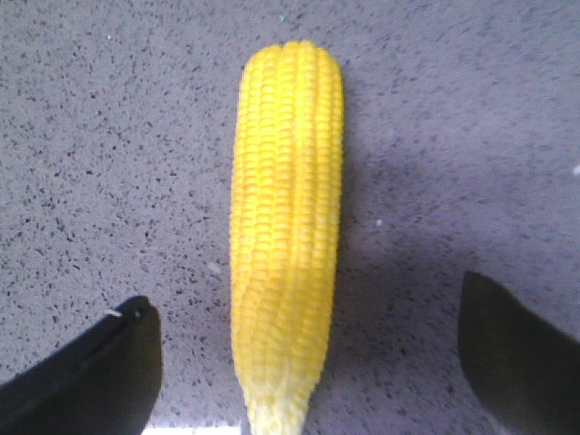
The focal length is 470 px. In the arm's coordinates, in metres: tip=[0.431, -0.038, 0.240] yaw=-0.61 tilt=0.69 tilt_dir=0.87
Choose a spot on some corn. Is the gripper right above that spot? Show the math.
Corn: pixel (286, 172)
Going straight down, the gripper lands at: (302, 338)
Gap right in the image: about -0.005 m
Gap up in the image: about 0.067 m
Image right, in the arm's axes = (cos(yaw), sin(yaw)) = (cos(-0.61), sin(-0.61)) = (0.820, -0.573)
Image up, in the arm's axes = (-sin(yaw), cos(yaw)) = (0.573, 0.820)
Move = gap right * image right + gap up * image up = -0.005 * (0.820, -0.573) + 0.067 * (0.573, 0.820) = (0.034, 0.058) m
Target = tip + move = (0.431, -0.038) + (0.034, 0.058) = (0.465, 0.020) m
Length of the move = sqrt(0.034^2 + 0.058^2) = 0.067 m
Lined up (within 0.02 m)? 0.067 >= 0.02, so no
